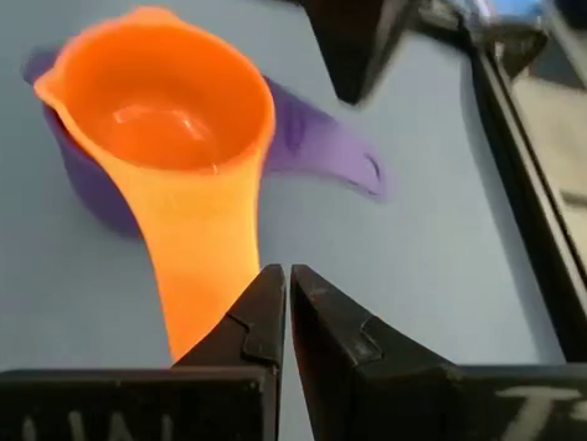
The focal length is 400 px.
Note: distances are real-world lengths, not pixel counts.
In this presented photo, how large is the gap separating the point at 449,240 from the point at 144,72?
0.182 m

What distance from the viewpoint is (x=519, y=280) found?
0.783 feet

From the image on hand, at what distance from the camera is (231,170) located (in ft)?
0.448

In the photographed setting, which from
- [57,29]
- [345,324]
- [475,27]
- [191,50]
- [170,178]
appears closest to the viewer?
[345,324]

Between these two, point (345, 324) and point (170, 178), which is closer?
point (345, 324)

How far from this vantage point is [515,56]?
1.140 feet

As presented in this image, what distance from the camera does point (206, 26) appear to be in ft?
0.855

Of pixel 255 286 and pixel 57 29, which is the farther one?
pixel 57 29

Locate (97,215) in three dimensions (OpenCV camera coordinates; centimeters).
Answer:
(-8.6, -0.2, 17.0)

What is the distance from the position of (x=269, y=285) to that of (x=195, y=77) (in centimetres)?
11.8

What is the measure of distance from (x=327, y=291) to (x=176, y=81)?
0.422 feet

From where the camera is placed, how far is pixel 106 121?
163mm

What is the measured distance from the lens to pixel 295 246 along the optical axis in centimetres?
20.0

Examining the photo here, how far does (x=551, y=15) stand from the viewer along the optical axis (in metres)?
2.722

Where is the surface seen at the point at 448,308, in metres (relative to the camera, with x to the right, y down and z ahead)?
(0.078, 0.045, 0.213)

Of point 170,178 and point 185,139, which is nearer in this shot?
point 170,178

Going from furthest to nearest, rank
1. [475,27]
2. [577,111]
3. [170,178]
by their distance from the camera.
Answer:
[577,111], [475,27], [170,178]

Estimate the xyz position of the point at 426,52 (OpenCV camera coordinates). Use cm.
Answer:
(10.3, -13.1, 32.5)

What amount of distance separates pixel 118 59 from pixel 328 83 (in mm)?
151

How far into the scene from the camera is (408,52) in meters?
0.319

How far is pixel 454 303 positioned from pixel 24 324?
0.645 ft

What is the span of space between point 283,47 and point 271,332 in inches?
9.72

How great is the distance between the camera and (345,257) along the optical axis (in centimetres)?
20.7
